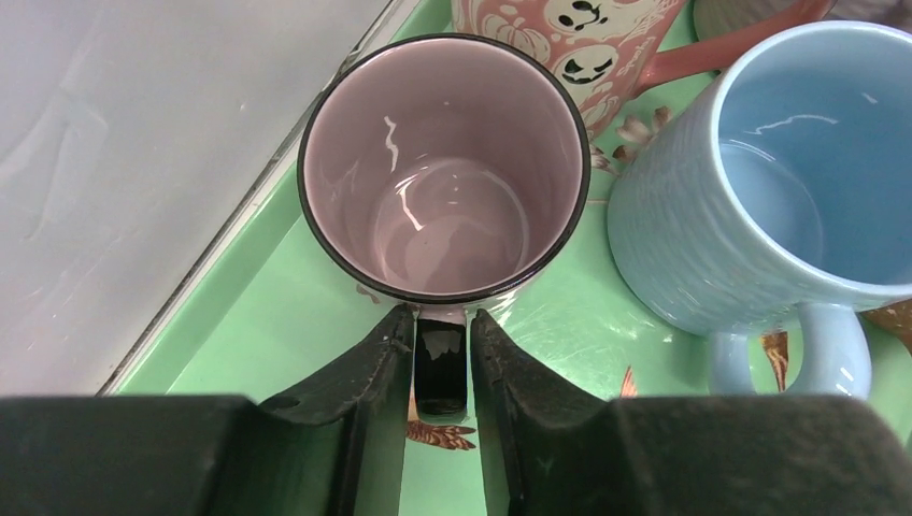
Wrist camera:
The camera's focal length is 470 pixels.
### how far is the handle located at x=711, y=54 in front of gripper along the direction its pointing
The forward distance from the fingertips along the gripper's axis to the handle located at x=711, y=54 is 103 millimetres.

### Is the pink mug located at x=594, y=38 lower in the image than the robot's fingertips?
No.

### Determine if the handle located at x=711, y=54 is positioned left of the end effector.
no

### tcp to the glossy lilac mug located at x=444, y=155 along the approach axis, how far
The forward distance from the fingertips along the gripper's axis to the glossy lilac mug located at x=444, y=155 is 68 millimetres.

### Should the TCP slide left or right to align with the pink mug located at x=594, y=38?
From the hand's current position, the pink mug located at x=594, y=38 is to the right.

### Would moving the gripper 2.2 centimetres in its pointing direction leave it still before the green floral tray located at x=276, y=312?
yes

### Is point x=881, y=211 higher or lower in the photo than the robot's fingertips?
Point x=881, y=211 is higher in the photo.

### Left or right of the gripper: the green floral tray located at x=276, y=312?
In the photo, the green floral tray located at x=276, y=312 is found to the left of the gripper.

